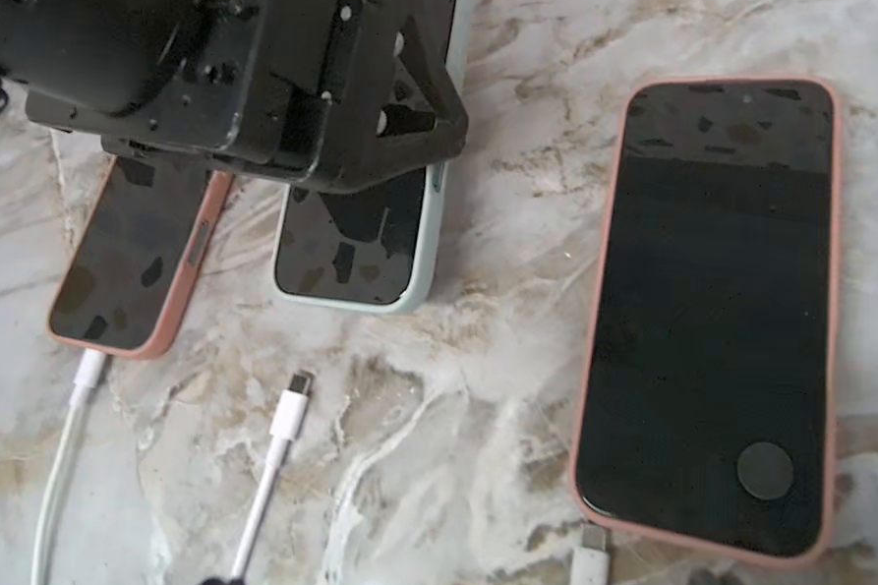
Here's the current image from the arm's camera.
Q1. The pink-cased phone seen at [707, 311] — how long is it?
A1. I make the pink-cased phone seen at [707, 311] about 0.15 metres.

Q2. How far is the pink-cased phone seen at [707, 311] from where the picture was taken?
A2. Roughly 0.21 metres.

